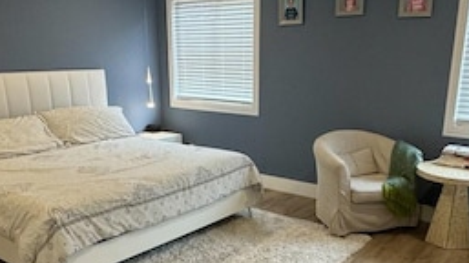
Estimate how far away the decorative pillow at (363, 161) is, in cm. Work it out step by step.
Edges: (348, 169), (376, 156)
Real size ≈ 27.6 cm
Size in the image = √((376 - 348)² + (169 - 156)²) = 31 px
Focal length ≈ 460 px
Distance from the camera = focal length · real size / size in the image = 460 · 27.6 / 31 = 409.5 cm
